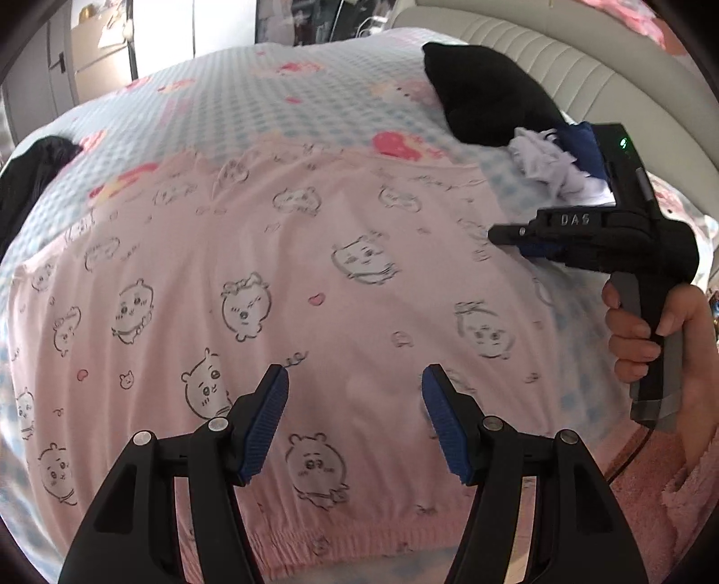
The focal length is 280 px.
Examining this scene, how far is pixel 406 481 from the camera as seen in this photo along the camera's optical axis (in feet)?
0.370

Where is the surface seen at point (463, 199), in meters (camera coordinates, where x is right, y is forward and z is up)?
(0.110, 0.246, 0.097)

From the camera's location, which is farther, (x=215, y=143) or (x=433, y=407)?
(x=215, y=143)

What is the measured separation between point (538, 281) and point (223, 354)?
9.16 inches

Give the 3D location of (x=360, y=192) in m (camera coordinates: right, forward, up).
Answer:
(0.007, 0.230, 0.092)

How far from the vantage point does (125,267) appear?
0.507ft

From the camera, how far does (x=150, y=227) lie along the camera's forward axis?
18.0 cm

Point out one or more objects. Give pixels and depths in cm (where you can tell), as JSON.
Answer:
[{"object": "pale padded headboard", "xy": [562, 54]}, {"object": "crumpled white cloth", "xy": [544, 166], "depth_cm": 23.9}, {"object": "blue-and-white checked blanket", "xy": [252, 103], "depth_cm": 36.0}, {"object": "fluffy pink sleeve", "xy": [656, 508]}, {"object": "dark blue cloth", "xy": [582, 148]}, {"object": "black garment", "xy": [485, 103], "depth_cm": 30.8}]

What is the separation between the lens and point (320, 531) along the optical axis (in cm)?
9.5

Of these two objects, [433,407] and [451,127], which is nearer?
[433,407]

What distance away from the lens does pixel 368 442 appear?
12.2 cm

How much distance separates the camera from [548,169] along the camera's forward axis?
0.774 ft

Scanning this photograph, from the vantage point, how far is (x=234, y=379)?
12.9 cm

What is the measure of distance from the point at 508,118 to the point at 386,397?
41.0 cm

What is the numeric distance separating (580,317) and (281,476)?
0.248 meters

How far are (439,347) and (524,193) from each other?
248 mm

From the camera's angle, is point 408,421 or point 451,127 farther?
point 451,127

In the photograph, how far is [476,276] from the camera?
0.612 feet
